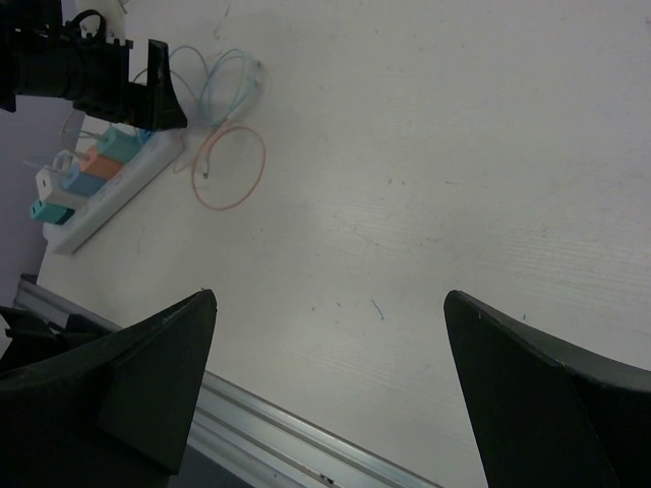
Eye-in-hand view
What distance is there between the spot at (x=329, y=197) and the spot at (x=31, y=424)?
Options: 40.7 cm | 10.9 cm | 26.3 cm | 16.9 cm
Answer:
40.7 cm
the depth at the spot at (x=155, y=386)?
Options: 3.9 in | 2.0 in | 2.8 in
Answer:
3.9 in
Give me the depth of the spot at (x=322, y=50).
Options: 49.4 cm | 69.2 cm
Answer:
49.4 cm
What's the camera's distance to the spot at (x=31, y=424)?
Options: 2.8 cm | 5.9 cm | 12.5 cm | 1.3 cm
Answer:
5.9 cm
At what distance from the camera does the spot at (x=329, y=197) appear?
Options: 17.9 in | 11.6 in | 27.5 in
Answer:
17.9 in
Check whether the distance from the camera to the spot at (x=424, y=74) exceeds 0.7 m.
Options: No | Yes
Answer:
No
